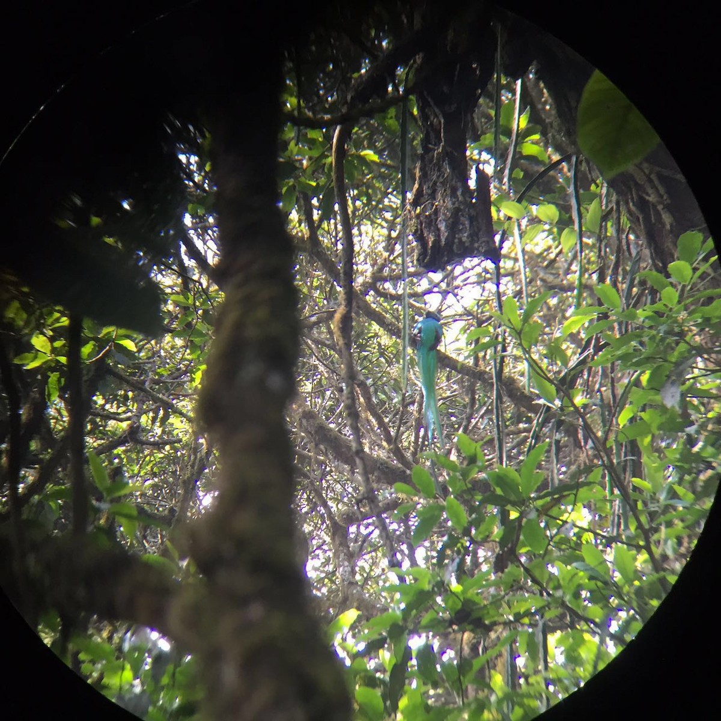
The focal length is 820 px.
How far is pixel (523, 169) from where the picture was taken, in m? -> 4.410 m
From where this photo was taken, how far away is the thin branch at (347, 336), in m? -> 3.700 m
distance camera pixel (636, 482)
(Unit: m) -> 3.770 m
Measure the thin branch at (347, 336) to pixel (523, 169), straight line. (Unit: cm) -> 149.2 cm
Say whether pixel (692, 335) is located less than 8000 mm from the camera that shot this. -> Yes
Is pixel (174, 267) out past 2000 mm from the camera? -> Yes
